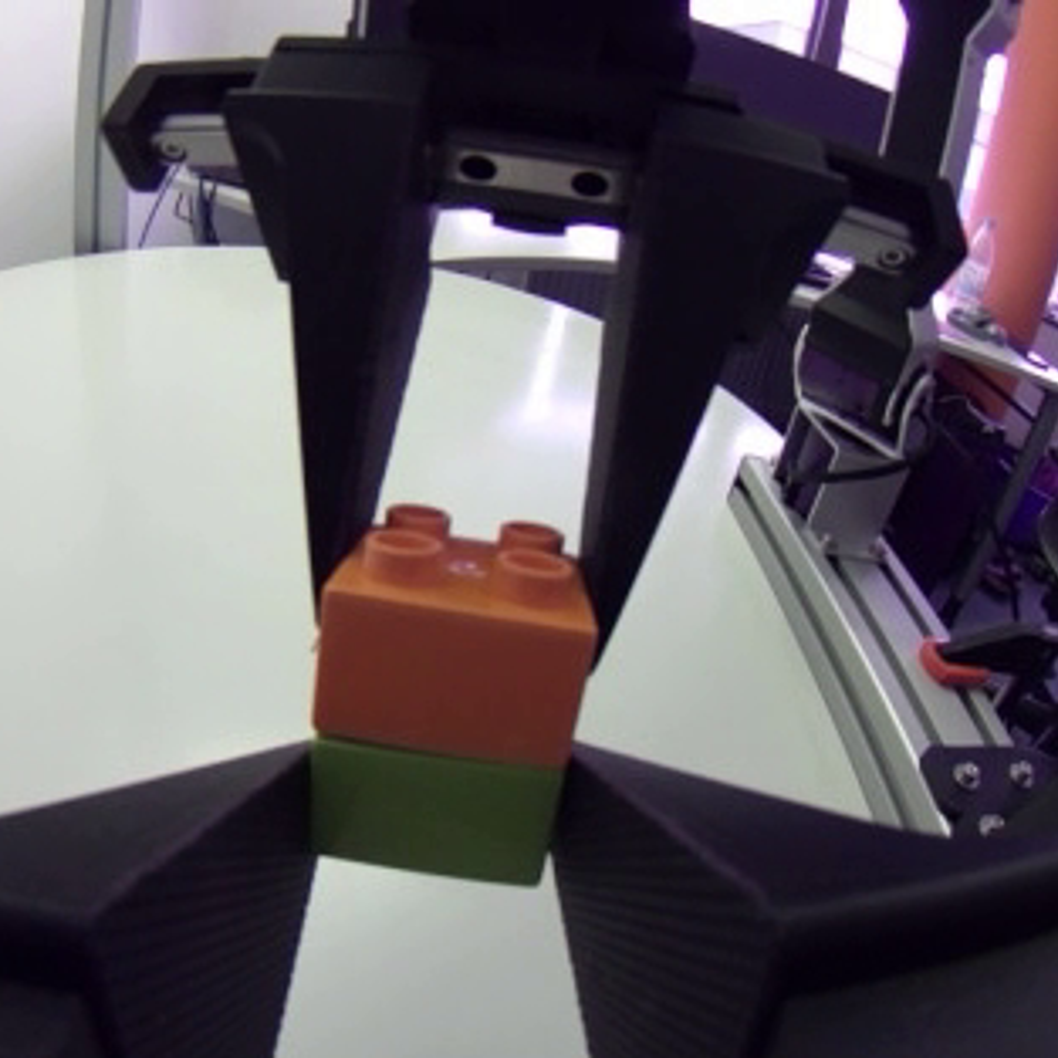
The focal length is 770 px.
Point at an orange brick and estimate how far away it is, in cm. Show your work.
Location: (458, 627)
Edge pixels: (323, 614), (593, 655)
Apparent size = sqrt((593 - 323)^2 + (655 - 614)^2) = 273 px
True size: about 3.1 cm
Distance from the camera = focal length * true size / apparent size = 770 * 3.1 / 273 = 8.7 cm
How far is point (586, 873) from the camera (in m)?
0.08
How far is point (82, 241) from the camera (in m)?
0.87
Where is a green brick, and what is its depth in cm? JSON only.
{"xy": [430, 812], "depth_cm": 9.4}
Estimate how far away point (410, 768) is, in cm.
9.2
